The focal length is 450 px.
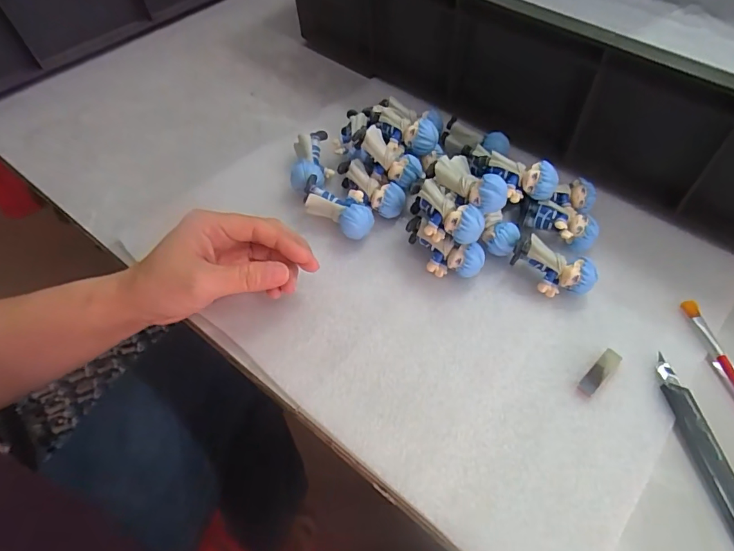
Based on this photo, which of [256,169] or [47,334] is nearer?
[47,334]

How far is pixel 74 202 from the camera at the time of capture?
0.415 metres

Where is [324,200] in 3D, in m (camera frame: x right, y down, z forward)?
(-0.032, -0.060, 0.366)

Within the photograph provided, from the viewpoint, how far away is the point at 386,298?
33.9cm

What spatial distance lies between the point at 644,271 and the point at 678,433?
0.416 feet

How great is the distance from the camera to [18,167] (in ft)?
1.476

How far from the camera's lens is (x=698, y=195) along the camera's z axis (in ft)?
1.102

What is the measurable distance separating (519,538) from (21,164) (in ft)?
1.683

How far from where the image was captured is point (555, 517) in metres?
0.244

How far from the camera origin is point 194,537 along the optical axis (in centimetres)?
50.0

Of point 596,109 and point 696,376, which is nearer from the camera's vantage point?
point 696,376

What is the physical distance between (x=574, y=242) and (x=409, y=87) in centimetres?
25.3

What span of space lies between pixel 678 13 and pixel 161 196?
702mm

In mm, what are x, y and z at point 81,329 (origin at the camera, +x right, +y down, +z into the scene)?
(-184, 35, 315)

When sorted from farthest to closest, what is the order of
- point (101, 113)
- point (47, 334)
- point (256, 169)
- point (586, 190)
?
point (101, 113) → point (256, 169) → point (586, 190) → point (47, 334)

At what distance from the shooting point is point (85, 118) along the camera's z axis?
488mm

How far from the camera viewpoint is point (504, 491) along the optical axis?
0.255 m

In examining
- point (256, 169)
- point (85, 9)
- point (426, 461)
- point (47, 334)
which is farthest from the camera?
point (85, 9)

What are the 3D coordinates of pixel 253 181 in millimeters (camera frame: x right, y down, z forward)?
(-100, -85, 421)

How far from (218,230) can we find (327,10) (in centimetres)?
32.7

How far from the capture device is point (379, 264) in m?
0.359

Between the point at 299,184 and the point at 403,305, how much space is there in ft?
0.458

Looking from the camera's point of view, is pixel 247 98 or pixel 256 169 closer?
pixel 256 169
